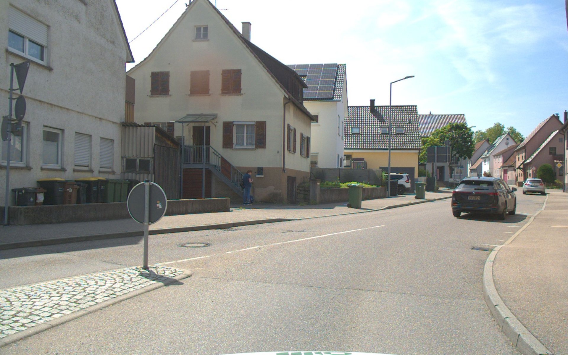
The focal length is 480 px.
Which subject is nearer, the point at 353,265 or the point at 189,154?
the point at 353,265

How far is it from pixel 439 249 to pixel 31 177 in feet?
39.4

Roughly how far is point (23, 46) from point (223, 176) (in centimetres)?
1126

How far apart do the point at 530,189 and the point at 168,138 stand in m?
35.4

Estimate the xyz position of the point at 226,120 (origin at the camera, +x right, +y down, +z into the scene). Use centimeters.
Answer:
(-326, -269, 2503)

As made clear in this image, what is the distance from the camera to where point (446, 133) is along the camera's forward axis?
6411 cm

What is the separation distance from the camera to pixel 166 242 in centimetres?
1055

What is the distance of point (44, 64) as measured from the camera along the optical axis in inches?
589

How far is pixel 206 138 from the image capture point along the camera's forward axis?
25.4 metres

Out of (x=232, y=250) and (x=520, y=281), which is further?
(x=232, y=250)

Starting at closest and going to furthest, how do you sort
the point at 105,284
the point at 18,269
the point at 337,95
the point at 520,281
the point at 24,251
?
the point at 105,284
the point at 520,281
the point at 18,269
the point at 24,251
the point at 337,95

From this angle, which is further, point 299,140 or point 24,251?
point 299,140

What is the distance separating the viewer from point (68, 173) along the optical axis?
53.6ft

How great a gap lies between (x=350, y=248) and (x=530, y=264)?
3270 mm

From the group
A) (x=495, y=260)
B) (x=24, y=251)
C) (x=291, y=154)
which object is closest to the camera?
(x=495, y=260)

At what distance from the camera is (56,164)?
16.1 m

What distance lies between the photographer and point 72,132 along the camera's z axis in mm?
16653

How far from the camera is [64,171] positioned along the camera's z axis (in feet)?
52.9

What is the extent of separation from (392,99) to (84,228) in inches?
983

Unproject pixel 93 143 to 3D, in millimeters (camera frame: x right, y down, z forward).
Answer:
(-7414, -1146, 18113)

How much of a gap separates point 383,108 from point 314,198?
30.3 meters

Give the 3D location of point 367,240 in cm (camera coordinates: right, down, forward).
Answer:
(178, 141, 1076)

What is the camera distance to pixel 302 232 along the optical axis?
1226cm
